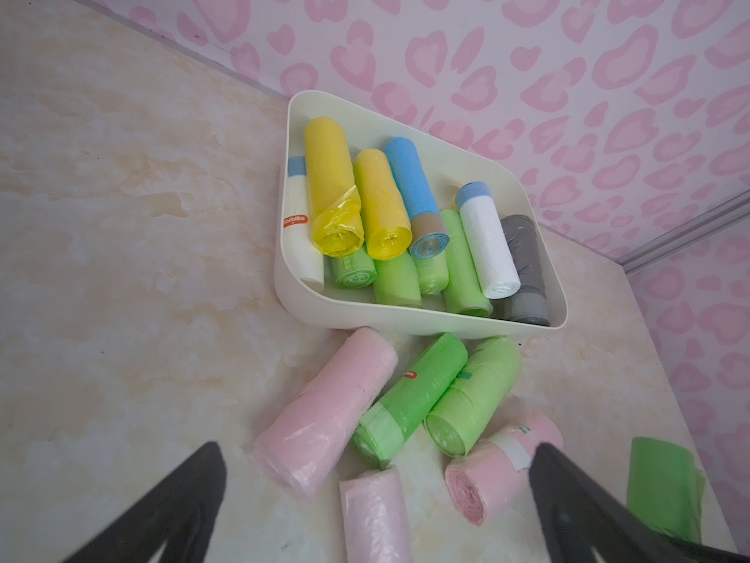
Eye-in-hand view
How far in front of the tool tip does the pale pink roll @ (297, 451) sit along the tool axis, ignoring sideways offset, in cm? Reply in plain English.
The pale pink roll @ (297, 451) lies ahead of the gripper tips, along the gripper axis, by 8.7 cm.

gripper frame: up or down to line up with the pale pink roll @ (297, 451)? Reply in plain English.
In the tool frame, the vertical direction toward the pale pink roll @ (297, 451) is down.

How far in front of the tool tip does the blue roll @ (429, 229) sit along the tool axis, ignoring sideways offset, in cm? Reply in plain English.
The blue roll @ (429, 229) lies ahead of the gripper tips, along the gripper axis, by 25.4 cm.

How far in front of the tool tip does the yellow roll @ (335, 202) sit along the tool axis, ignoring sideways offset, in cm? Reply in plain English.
The yellow roll @ (335, 202) lies ahead of the gripper tips, along the gripper axis, by 22.9 cm.

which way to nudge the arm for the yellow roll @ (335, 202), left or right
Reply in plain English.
Compared with the jaws, the yellow roll @ (335, 202) is off to the left.

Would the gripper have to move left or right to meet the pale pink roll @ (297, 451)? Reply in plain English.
Relative to my fingers, the pale pink roll @ (297, 451) is on my left.

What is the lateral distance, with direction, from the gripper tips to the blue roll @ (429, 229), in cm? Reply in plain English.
The sideways correction needed to align the end effector with the blue roll @ (429, 229) is 5.5 cm to the right.

